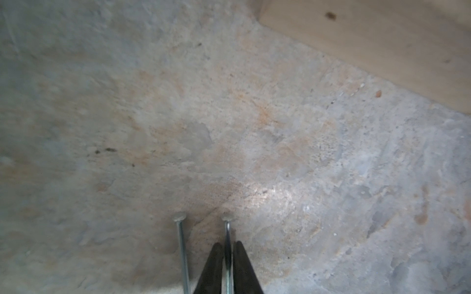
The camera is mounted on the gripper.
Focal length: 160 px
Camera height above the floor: 81 millimeters
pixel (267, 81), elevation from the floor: 0 millimeters
